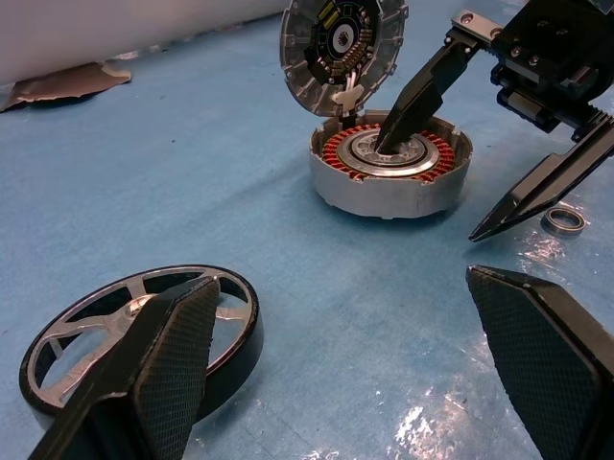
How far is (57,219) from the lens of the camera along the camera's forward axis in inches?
8.61

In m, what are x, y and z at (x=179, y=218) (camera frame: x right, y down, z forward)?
(-0.075, -0.010, 0.218)

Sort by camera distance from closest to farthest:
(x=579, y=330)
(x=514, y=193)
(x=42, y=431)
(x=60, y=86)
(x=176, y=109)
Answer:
1. (x=579, y=330)
2. (x=42, y=431)
3. (x=514, y=193)
4. (x=176, y=109)
5. (x=60, y=86)

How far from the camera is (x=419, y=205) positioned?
0.194m

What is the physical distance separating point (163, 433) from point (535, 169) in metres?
0.178

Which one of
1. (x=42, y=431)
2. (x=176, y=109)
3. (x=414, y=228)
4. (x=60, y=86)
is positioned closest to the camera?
(x=42, y=431)

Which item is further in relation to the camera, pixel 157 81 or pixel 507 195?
pixel 157 81

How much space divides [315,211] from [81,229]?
13.4 cm

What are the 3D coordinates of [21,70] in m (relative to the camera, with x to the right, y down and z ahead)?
(-0.297, -0.171, 0.381)

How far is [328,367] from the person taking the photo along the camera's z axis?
14.6cm

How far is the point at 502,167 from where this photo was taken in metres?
0.244

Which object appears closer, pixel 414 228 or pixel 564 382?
pixel 564 382

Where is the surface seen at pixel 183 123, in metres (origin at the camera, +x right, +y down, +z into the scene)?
(-0.102, -0.092, 0.306)

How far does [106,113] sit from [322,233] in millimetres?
243

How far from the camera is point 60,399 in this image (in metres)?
0.109

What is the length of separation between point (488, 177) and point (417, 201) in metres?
0.075

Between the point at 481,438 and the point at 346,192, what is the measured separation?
0.123 metres

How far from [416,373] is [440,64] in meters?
0.155

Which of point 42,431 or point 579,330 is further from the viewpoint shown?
point 42,431

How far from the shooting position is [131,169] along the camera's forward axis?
0.258 meters

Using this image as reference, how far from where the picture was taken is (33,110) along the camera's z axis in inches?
13.10

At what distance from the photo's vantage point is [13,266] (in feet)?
0.628

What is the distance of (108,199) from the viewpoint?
0.764 ft
